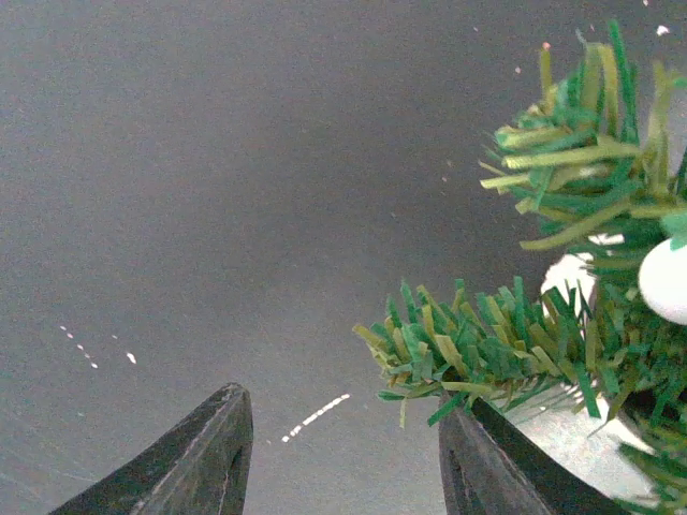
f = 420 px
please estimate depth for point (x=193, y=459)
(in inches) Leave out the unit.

2.5

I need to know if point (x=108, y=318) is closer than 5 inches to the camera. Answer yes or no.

no

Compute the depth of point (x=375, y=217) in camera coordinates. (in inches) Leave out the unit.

8.7

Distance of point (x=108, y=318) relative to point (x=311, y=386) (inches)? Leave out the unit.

4.5

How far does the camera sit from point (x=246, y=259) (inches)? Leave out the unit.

8.7

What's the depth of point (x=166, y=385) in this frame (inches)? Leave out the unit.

8.6

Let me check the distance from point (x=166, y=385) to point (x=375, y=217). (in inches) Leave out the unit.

5.5

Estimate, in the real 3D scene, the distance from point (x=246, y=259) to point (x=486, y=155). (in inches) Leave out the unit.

5.4

